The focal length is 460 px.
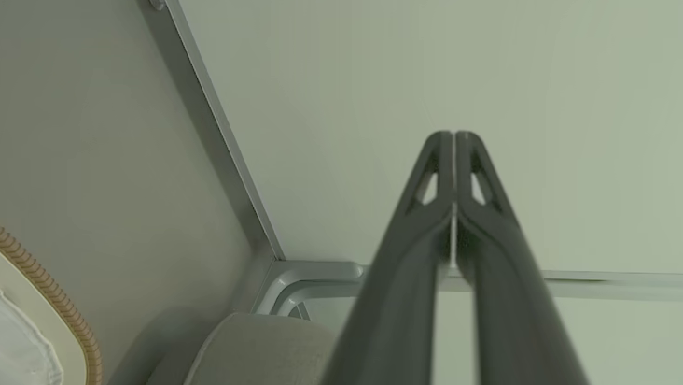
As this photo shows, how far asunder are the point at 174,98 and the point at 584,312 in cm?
86.3

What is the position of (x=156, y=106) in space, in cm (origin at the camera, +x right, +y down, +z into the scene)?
(-28.0, -13.6, 75.9)

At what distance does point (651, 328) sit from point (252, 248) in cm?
85.2

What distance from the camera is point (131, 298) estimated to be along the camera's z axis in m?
0.749

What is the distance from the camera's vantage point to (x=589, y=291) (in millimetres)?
843

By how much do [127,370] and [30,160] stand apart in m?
0.335

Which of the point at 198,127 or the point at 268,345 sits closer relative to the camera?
the point at 268,345

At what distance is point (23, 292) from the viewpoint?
450 mm

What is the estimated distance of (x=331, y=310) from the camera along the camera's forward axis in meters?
1.115

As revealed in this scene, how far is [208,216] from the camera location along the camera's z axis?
0.908m

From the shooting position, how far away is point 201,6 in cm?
65.2

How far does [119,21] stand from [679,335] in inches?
45.43

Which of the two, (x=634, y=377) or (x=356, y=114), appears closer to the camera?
(x=356, y=114)

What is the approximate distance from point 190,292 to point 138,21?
17.86 inches

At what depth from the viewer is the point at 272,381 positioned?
0.659 meters

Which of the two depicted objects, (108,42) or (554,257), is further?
(554,257)

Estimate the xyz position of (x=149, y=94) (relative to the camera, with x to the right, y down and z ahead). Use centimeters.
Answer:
(-28.4, -15.0, 74.2)

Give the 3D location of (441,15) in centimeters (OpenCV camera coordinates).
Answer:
(12.8, -23.0, 55.9)

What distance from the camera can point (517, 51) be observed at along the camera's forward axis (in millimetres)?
559

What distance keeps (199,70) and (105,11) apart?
141mm

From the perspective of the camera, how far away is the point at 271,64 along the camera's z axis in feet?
2.254

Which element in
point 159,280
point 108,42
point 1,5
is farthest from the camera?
point 159,280

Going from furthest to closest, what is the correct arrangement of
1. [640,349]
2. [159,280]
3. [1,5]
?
[640,349] > [159,280] > [1,5]
